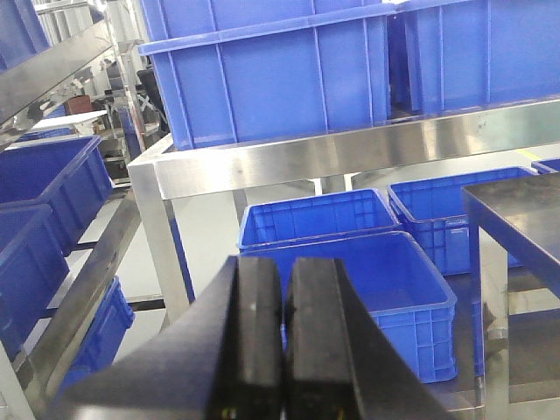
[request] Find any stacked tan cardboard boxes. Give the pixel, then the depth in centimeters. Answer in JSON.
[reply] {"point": null, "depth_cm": null}
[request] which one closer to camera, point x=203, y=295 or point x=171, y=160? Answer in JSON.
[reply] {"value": "point x=203, y=295"}
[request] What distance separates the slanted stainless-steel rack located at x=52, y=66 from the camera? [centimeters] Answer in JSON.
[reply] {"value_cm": 85.2}
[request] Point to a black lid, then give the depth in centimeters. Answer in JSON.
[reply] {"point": null, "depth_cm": null}
